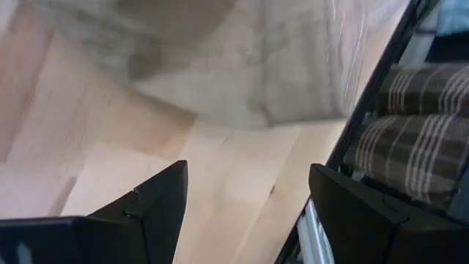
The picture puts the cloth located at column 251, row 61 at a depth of 147 mm.
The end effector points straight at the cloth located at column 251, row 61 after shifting 1 mm left and 47 mm up.
